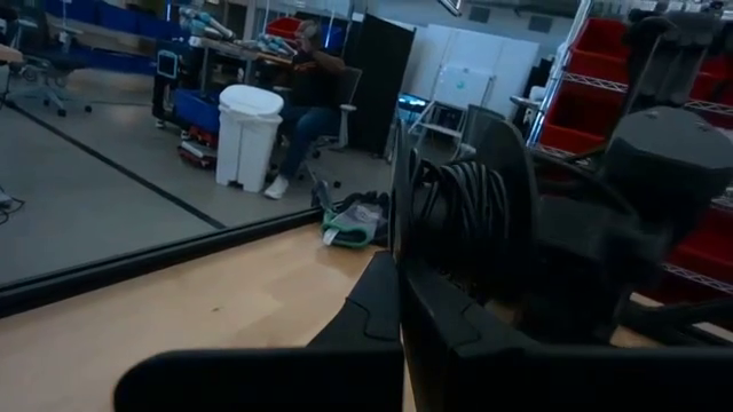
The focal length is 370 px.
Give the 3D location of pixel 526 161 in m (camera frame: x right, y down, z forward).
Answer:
(0.049, -0.015, 0.114)

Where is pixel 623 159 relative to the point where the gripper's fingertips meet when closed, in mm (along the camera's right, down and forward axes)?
(138, -48, 104)

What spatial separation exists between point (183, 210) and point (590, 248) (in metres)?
2.424

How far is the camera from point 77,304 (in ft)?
1.036

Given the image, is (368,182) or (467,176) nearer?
(467,176)

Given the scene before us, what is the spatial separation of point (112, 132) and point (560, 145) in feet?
11.911

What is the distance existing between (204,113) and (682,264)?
3.175m

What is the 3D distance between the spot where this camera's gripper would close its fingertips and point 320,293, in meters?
0.334

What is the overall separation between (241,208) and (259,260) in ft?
7.093

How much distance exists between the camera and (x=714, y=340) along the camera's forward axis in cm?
51.1

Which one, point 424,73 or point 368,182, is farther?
point 424,73

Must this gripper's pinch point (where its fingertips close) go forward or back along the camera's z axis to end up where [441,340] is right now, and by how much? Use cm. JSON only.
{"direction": "back", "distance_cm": 4.5}

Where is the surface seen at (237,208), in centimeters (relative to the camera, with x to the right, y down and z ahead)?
(-88.1, 0.0, 248.7)

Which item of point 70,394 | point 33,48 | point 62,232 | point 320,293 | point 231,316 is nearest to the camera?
point 70,394

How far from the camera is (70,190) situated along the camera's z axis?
6.965 feet

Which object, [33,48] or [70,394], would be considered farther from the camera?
[33,48]

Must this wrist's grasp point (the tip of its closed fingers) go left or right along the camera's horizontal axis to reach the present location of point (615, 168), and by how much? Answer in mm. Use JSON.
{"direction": "right", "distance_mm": 137}

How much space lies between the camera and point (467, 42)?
439.3 cm

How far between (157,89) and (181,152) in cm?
89.4

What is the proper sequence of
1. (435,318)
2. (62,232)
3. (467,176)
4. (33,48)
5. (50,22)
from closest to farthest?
(435,318), (467,176), (62,232), (33,48), (50,22)

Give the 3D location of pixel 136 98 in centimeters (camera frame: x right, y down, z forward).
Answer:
(-280.8, -133.2, 444.8)

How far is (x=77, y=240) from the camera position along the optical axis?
1.696 meters

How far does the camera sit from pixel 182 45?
340.5cm

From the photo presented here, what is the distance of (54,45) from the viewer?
3.519m

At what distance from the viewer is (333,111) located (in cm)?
306.6

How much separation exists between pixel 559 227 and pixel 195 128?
344.2 centimetres

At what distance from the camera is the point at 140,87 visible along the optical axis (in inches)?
182.41
